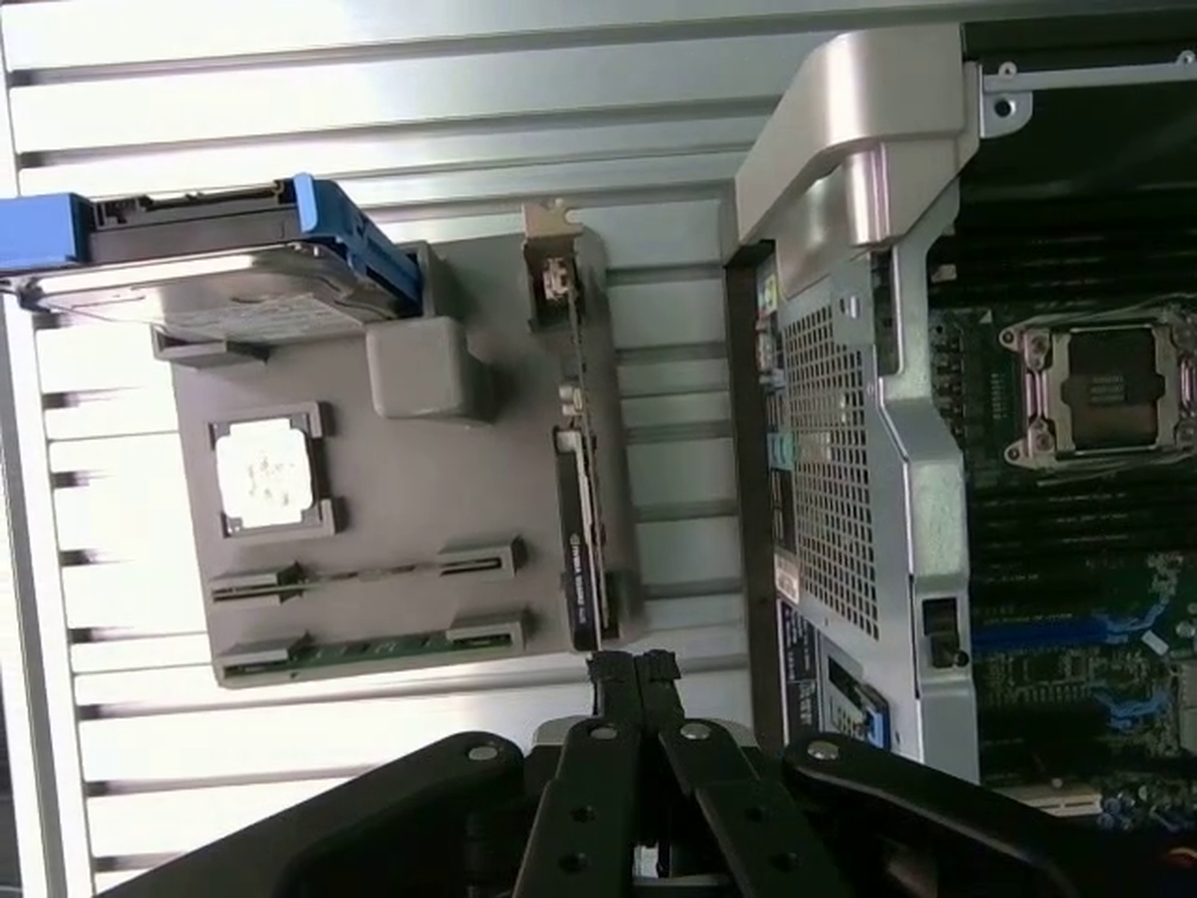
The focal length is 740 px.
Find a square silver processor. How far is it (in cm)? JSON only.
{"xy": [1108, 378], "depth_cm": 35.1}
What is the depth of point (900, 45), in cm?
19.9
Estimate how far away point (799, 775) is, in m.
0.099
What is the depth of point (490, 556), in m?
0.343
